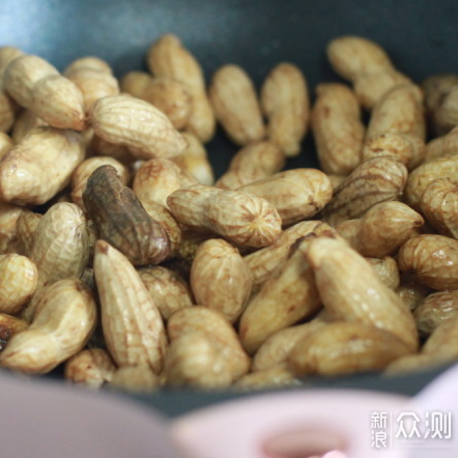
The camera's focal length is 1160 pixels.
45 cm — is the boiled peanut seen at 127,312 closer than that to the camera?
yes

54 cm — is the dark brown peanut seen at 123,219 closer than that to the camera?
yes

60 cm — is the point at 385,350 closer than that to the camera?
yes

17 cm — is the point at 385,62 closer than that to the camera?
no

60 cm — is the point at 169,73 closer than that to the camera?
yes

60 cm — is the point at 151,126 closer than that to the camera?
yes

